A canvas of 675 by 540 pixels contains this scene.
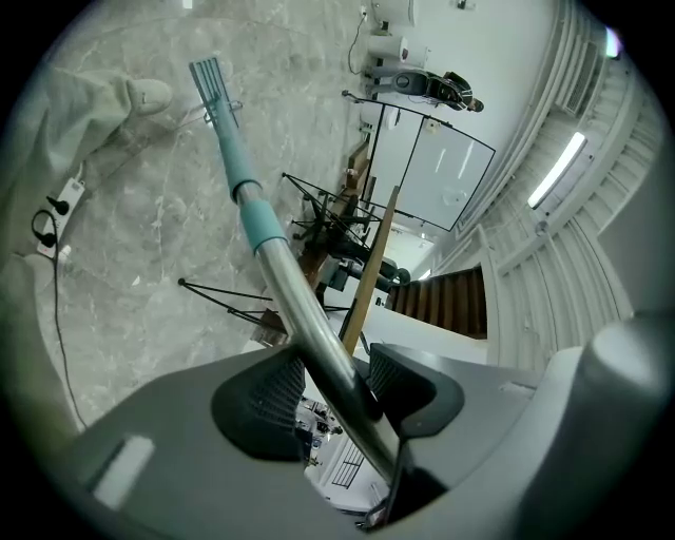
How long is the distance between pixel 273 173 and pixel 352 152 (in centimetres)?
198.6

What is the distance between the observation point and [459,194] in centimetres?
157.8

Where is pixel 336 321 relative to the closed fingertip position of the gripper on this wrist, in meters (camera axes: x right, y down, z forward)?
(0.001, 0.622, 1.895)

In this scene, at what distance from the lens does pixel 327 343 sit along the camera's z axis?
0.087 metres

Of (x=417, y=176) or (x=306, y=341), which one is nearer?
(x=306, y=341)

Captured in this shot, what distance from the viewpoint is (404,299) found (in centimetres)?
353.7

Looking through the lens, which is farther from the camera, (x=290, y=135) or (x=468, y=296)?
(x=468, y=296)

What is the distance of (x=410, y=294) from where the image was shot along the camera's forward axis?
341.2 cm

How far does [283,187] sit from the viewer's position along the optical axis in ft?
3.337

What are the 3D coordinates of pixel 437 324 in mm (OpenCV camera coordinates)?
(1853, 1015, 2555)

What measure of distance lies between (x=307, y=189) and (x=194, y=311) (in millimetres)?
1284

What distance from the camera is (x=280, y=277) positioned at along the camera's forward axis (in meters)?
0.095

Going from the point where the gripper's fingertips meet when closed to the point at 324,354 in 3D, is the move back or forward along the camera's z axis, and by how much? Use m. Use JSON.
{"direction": "back", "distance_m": 0.026}

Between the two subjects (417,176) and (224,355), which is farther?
(417,176)

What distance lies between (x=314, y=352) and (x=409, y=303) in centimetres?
370.0

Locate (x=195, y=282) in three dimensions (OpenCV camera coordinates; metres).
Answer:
(-0.670, 0.062, 0.612)

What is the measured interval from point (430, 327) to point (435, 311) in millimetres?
1324

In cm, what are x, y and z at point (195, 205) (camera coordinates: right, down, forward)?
(-56.9, -26.0, 49.4)

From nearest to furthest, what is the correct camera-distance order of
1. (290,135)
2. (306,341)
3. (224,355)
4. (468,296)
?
(306,341), (290,135), (224,355), (468,296)

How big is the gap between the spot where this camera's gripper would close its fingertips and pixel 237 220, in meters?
0.897

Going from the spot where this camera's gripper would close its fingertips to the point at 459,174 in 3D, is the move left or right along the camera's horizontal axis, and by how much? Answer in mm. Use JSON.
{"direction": "right", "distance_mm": 1437}

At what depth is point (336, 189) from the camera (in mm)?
2194

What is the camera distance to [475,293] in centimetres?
218.2

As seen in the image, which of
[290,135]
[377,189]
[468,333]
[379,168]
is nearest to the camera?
[290,135]

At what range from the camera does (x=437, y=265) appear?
3916 millimetres

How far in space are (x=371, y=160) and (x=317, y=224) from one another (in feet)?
3.629

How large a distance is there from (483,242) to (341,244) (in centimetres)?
284.6
